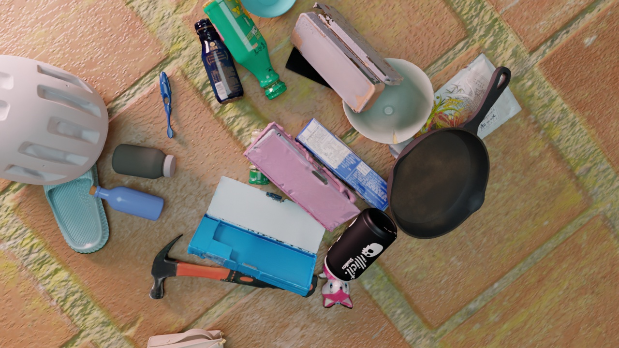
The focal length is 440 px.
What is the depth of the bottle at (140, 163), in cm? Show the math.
Edges: (112, 157), (175, 167)
Actual size ≈ 12.4 cm
Apparent size = sqrt((175 - 112)^2 + (167 - 157)^2) = 64 px
Distance from the camera = focal length * actual size / apparent size = 440 * 12.4 / 64 = 85.2 cm
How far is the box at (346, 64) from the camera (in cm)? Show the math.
Edges: (300, 13), (378, 96)
Actual size ≈ 21.4 cm
Apparent size = sqrt((378 - 300)^2 + (96 - 13)^2) = 114 px
Distance from the camera = focal length * actual size / apparent size = 440 * 21.4 / 114 = 82.6 cm
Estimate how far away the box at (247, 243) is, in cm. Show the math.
Edges: (193, 234), (315, 281)
Actual size ≈ 26.2 cm
Apparent size = sqrt((315 - 193)^2 + (281 - 234)^2) = 131 px
Distance from the camera = focal length * actual size / apparent size = 440 * 26.2 / 131 = 88.0 cm
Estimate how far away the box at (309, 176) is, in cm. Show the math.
Edges: (258, 135), (349, 220)
Actual size ≈ 23.3 cm
Apparent size = sqrt((349 - 258)^2 + (220 - 135)^2) = 125 px
Distance from the camera = focal length * actual size / apparent size = 440 * 23.3 / 125 = 82.0 cm
